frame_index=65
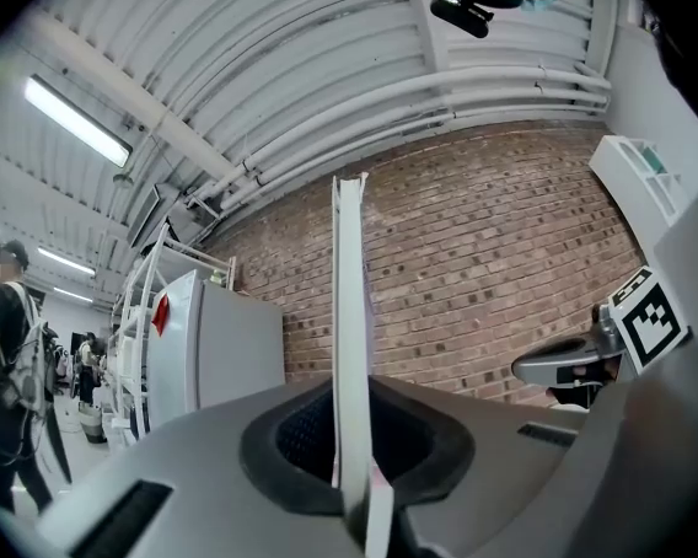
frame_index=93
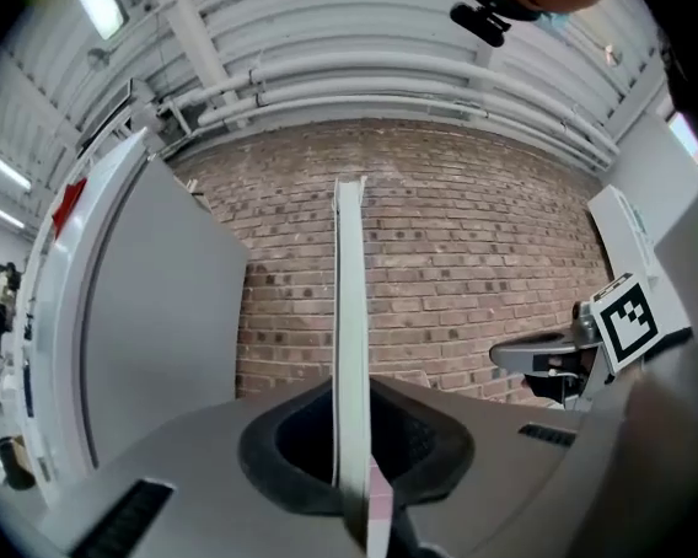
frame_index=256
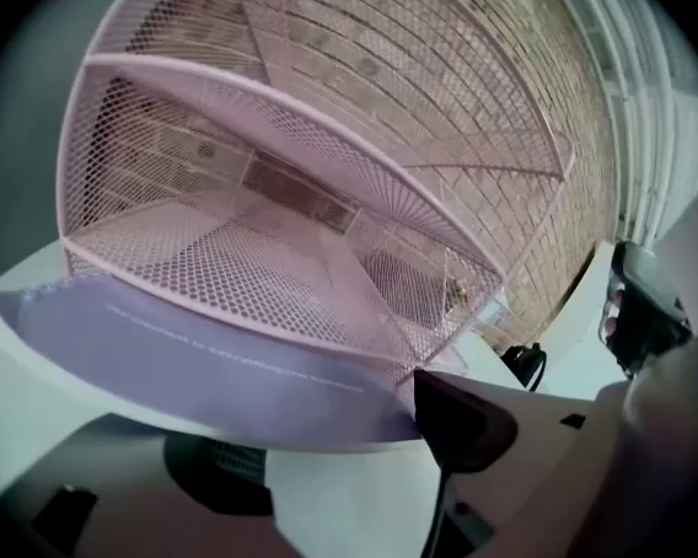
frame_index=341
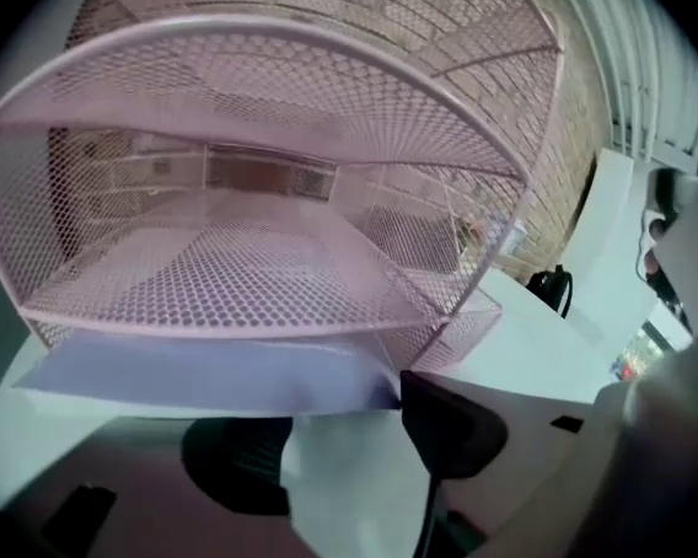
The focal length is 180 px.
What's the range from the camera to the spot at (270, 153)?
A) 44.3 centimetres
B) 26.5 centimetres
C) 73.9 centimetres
B)
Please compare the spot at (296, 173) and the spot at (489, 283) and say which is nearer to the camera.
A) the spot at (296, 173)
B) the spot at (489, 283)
A)
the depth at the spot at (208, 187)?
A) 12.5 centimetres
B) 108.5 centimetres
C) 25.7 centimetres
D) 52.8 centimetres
C)
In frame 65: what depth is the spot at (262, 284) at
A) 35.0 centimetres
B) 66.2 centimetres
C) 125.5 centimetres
C)
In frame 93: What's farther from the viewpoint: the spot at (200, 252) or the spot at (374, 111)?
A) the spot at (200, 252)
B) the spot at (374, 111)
B)
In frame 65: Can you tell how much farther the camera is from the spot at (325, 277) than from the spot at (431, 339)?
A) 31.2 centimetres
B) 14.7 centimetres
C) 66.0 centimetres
A)
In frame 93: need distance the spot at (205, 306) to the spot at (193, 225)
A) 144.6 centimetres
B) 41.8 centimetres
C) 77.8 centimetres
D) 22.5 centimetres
D)
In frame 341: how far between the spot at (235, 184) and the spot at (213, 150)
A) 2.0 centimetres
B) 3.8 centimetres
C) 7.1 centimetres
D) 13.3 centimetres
C)
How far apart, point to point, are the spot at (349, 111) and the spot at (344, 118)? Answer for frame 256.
1.8 centimetres
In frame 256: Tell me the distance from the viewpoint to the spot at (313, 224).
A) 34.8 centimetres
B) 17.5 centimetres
A)
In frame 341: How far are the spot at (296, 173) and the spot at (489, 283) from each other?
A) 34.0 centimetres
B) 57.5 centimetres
B)
